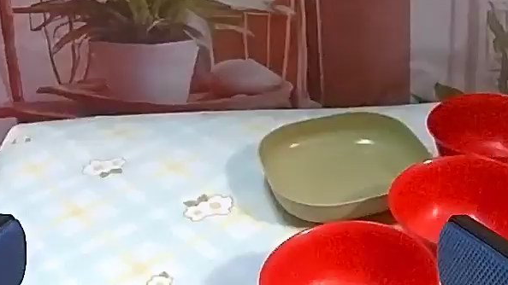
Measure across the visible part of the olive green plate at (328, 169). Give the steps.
Actual span ≈ 15.2 cm
Edge pixels: (265, 178), (428, 153)
Span in pixels = √((428 - 265)² + (178 - 153)²) = 165 px
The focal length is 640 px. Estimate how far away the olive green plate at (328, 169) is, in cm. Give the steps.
Depth = focal length × actual span / span in pixels = 640 × 15.2 / 165 = 59.0 cm
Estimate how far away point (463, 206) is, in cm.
49.0
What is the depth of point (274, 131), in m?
0.620
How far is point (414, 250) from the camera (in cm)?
41.0
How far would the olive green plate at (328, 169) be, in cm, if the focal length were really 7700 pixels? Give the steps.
Depth = focal length × actual span / span in pixels = 7700 × 15.2 / 165 = 709.3 cm
